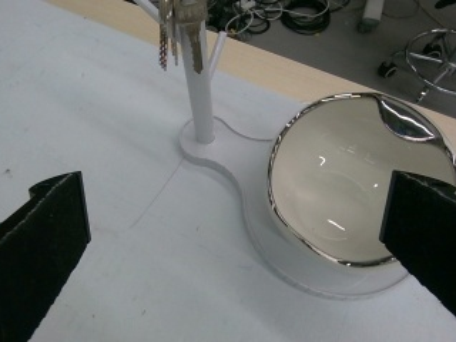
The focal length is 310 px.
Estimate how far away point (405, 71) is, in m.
1.203
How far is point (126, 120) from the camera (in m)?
0.372
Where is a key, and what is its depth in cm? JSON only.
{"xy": [191, 14], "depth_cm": 18.8}
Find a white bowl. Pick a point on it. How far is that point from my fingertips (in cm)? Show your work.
Where the fingertips would meet: at (225, 188), depth ≈ 11.2 cm
White bowl: at (359, 136), depth ≈ 25.2 cm
Forward = object depth - fingertip depth = 25.2 - 11.2 = 14.0 cm
Right of the fingertips ≈ 12.1 cm
Down from the fingertips ≈ -3.5 cm
Distance = sqrt(forward^2 + right^2 + down^2) = sqrt(14.0^2 + 12.1^2 + (-3.5)^2) = 18.8 cm
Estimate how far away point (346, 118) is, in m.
0.244
